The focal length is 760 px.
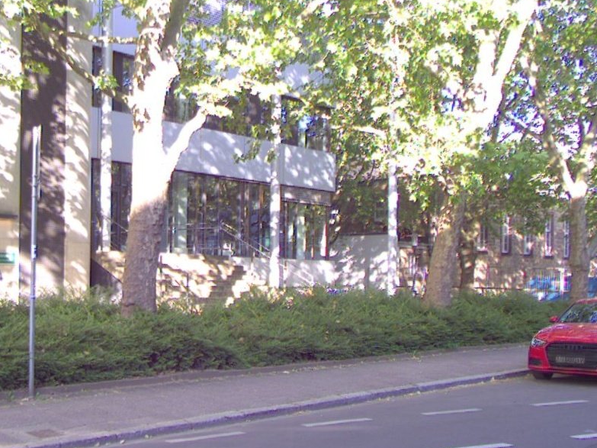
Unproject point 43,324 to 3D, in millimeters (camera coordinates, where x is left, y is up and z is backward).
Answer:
(3425, -1298, -9775)

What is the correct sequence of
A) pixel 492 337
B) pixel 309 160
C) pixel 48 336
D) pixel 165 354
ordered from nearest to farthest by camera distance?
pixel 48 336, pixel 165 354, pixel 492 337, pixel 309 160

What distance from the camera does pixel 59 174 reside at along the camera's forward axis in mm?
18536

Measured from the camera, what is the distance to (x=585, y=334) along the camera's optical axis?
1351 centimetres

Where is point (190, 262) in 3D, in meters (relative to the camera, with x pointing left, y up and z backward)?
(3.17, -1.09, -22.26)

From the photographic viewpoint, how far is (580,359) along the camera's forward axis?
13500 millimetres

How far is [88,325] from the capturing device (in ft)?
33.3

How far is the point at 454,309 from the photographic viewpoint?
17667 millimetres

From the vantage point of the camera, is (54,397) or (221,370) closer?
(54,397)

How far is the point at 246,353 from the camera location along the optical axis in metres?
12.3

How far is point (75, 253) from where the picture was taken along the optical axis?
62.0 ft

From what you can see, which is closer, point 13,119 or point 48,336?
point 48,336

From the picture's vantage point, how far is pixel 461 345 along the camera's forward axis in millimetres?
17287

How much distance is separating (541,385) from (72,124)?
40.4ft

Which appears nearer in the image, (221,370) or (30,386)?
(30,386)

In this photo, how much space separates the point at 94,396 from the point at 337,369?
5.09 metres

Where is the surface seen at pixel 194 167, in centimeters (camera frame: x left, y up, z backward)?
(396, 208, -2903)

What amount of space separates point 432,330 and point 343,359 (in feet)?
10.2

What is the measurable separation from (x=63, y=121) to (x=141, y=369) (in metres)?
10.3

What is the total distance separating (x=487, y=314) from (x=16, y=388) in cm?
1233

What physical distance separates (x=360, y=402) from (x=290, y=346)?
2.75m

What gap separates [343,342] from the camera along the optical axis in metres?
14.1

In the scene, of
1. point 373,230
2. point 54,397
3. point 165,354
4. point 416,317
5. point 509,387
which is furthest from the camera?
point 373,230
